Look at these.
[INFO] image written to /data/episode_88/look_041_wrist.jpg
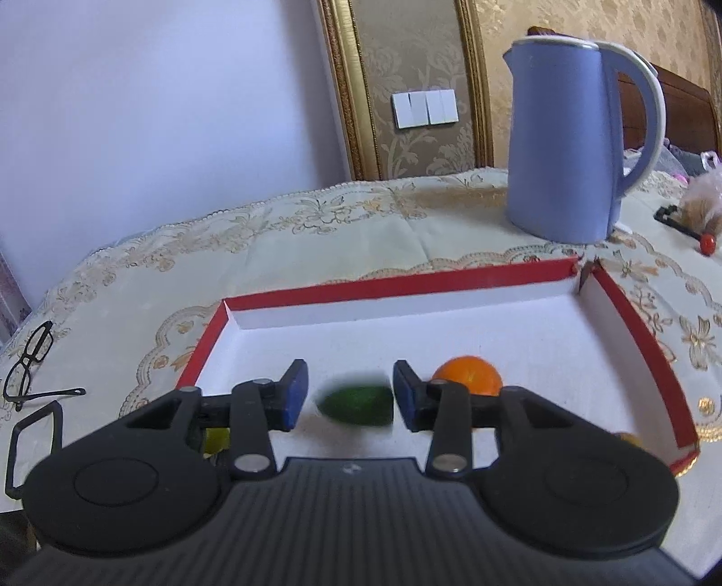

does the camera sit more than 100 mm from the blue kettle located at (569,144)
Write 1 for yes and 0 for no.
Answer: 1
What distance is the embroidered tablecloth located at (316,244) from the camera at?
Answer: Approximately 408 mm.
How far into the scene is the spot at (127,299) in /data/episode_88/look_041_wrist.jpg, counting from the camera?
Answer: Approximately 386 mm.
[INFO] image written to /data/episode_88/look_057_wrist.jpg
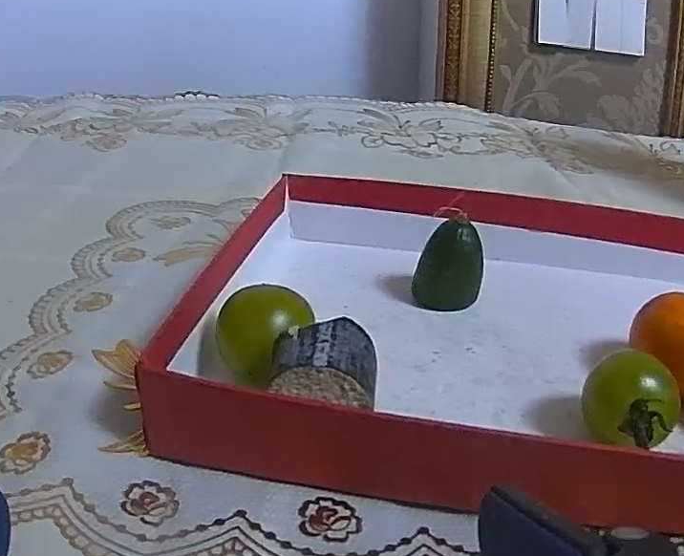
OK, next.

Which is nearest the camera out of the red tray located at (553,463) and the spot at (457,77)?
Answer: The red tray located at (553,463).
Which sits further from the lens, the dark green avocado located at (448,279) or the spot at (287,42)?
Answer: The spot at (287,42).
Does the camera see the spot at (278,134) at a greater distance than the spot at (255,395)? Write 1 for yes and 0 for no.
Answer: 1
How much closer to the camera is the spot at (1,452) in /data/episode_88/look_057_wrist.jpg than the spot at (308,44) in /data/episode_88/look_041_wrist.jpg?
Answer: 484 mm.
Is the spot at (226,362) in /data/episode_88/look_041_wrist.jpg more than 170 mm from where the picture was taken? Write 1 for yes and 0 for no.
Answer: 1
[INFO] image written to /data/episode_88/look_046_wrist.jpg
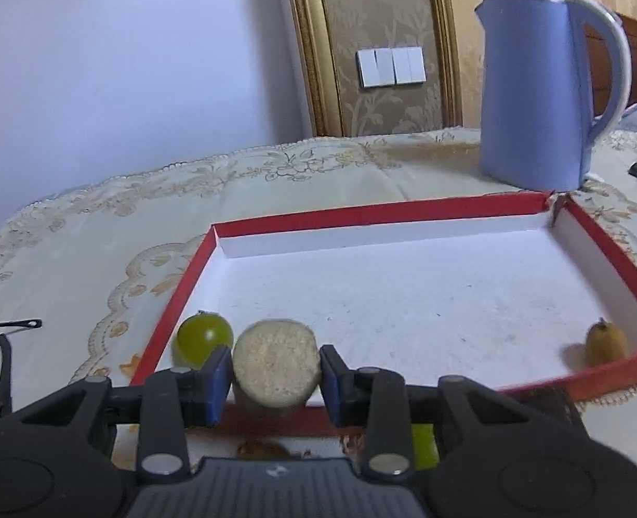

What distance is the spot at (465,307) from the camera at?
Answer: Approximately 249 mm.
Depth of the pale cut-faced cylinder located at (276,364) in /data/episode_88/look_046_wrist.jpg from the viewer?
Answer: Approximately 126 mm.
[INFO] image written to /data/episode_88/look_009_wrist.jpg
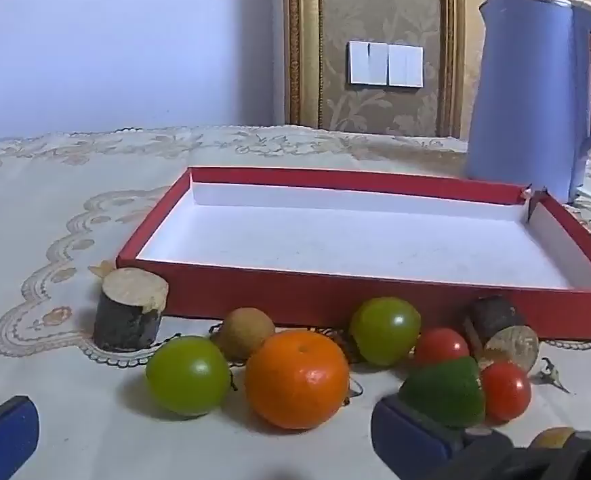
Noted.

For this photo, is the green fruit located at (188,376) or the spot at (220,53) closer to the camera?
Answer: The green fruit located at (188,376).
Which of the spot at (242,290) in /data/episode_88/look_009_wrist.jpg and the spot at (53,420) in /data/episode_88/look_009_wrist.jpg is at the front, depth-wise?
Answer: The spot at (53,420) in /data/episode_88/look_009_wrist.jpg.
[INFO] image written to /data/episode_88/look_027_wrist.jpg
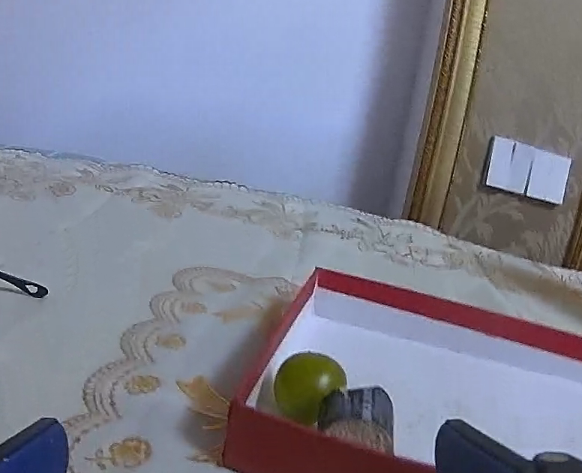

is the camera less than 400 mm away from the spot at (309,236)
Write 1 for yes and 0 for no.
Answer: 0
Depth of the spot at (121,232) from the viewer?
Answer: Approximately 482 mm.
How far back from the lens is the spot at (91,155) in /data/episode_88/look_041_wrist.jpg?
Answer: Approximately 672 mm.
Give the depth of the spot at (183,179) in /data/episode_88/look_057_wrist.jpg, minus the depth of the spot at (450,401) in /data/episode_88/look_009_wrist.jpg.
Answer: 259 mm.
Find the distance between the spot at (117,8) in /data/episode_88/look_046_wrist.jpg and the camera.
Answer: Approximately 675 mm.
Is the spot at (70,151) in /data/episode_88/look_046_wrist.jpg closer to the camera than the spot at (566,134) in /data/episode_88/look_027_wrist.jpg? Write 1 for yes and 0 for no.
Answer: 1
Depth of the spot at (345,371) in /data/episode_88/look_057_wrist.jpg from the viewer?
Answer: Approximately 206 mm.
